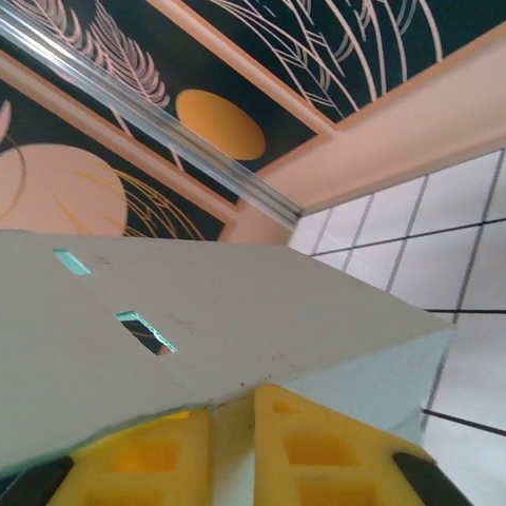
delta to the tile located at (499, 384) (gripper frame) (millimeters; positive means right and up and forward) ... [+219, -164, +182]
